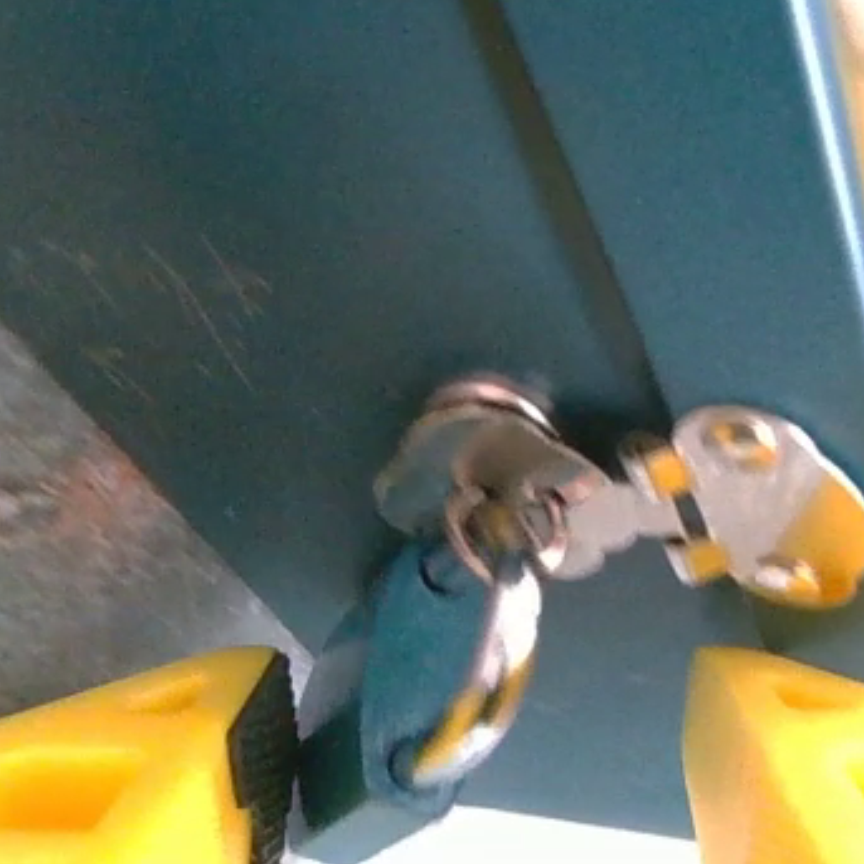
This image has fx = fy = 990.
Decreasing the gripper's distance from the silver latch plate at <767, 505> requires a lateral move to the right.
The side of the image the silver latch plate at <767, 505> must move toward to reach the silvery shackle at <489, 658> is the left.
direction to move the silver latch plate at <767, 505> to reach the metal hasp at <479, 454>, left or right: left
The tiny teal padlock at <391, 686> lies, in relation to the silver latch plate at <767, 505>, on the left side of it in the image.
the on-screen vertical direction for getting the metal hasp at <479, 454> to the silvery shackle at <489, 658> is down
